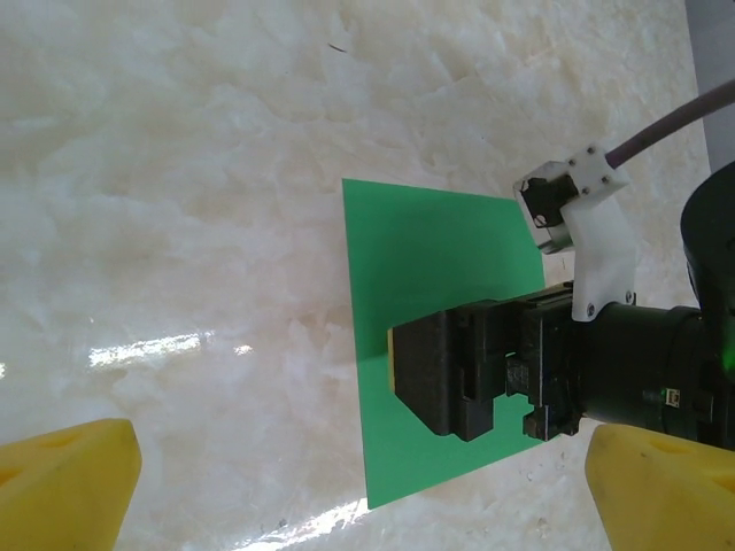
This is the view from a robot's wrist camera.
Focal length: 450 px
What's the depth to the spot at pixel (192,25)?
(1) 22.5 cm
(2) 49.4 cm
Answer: 1
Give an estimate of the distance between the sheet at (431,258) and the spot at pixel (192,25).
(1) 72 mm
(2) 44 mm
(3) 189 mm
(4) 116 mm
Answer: 3
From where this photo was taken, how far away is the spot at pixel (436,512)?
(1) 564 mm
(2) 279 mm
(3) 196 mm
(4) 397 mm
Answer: 2
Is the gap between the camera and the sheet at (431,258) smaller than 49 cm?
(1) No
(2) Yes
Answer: 2
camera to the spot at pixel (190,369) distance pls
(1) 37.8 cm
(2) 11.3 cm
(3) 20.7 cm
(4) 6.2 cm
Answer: 3
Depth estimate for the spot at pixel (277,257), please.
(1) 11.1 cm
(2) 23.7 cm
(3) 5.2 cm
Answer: 2
